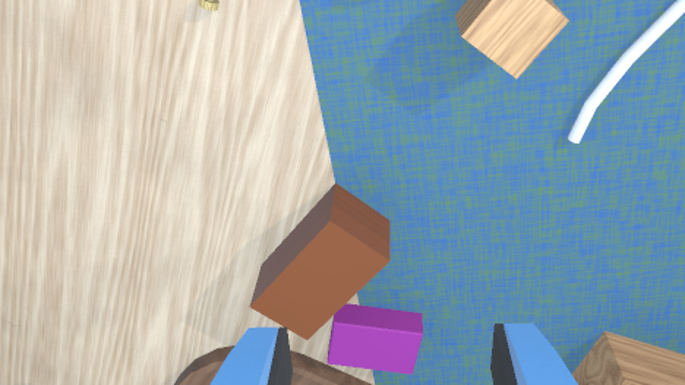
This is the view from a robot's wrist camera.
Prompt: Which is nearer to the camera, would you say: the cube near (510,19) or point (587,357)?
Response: the cube near (510,19)

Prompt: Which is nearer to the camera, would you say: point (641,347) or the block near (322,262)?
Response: the block near (322,262)

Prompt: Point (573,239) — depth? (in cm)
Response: 28.7 centimetres

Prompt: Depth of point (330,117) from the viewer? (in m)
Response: 0.264 metres

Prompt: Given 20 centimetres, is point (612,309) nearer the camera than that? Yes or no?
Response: no

